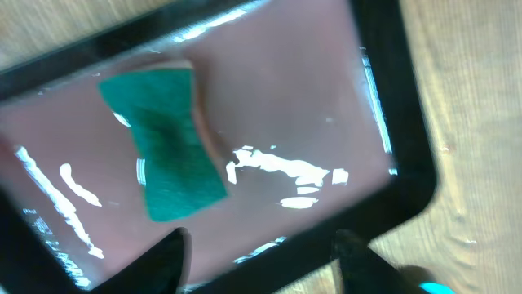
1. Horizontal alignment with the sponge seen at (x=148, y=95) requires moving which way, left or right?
Left.
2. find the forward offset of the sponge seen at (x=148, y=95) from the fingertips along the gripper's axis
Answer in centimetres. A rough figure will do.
7 centimetres.
